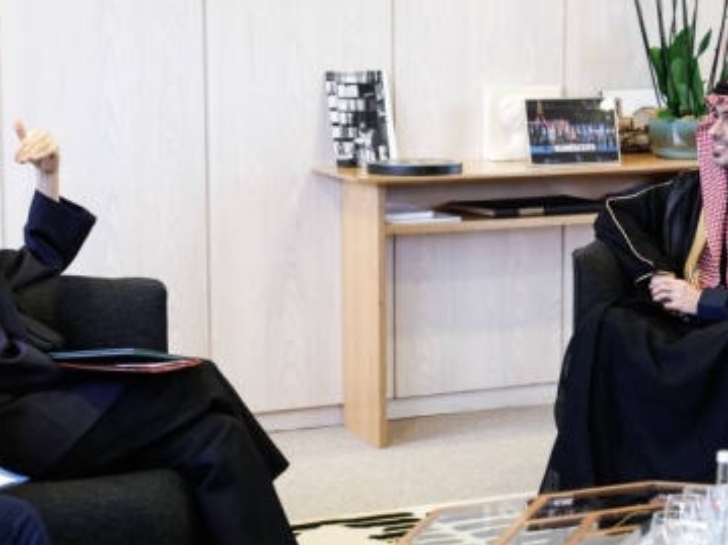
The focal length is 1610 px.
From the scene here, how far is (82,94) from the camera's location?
4832mm

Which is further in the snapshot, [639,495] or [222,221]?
[222,221]

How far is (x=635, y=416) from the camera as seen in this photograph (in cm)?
401

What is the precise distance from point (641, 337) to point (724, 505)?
1430 mm

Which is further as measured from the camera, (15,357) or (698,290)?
(698,290)

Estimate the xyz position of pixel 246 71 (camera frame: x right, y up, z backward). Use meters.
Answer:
(-0.37, 0.63, -5.03)

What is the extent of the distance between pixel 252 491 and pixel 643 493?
0.85 meters

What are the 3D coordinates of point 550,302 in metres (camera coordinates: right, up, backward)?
(0.65, -0.11, -5.61)

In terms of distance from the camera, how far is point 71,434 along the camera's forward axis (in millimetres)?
3337

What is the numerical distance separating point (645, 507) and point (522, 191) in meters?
2.74

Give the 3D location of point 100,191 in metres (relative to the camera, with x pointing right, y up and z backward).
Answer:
(-0.80, 0.25, -4.90)

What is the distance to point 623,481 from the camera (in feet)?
13.4

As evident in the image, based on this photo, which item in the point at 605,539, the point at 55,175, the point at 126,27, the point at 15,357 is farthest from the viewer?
the point at 126,27

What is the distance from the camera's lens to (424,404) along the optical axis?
17.9ft

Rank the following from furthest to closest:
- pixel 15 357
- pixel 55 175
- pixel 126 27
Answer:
pixel 126 27 > pixel 55 175 > pixel 15 357

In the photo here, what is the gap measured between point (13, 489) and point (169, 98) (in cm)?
198

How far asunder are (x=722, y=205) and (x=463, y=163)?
131cm

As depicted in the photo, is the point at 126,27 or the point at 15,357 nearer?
the point at 15,357

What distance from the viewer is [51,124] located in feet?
15.8

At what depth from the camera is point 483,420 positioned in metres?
5.39

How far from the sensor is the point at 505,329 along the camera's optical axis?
5557 mm

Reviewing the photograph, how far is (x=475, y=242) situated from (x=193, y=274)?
100 centimetres

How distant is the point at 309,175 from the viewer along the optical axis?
203 inches
